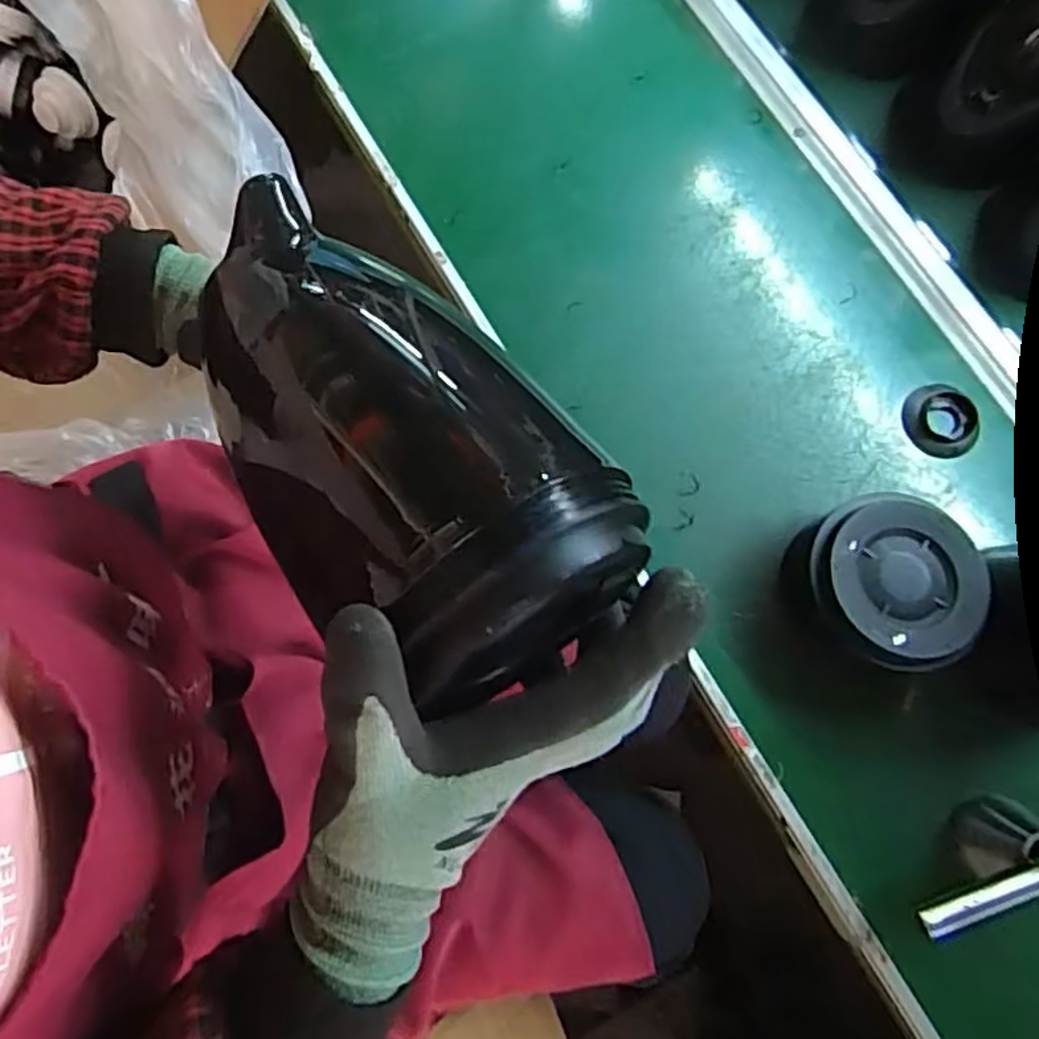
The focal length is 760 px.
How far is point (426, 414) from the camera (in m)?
0.271
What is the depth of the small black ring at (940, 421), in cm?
62.0
